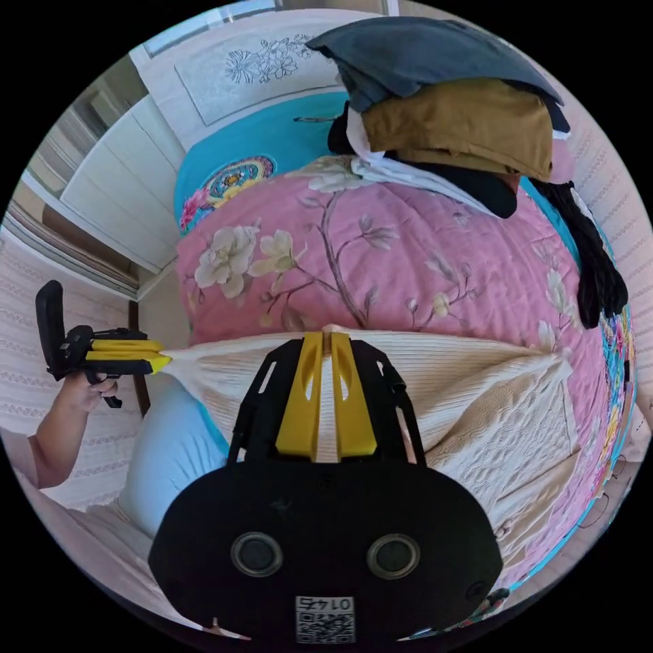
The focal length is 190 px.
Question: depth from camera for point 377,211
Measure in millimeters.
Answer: Roughly 245 mm

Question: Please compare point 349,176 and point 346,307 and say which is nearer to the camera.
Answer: Point 346,307

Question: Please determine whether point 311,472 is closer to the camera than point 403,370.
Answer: Yes

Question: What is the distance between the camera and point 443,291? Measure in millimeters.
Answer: Roughly 203 mm

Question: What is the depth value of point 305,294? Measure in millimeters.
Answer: Roughly 226 mm

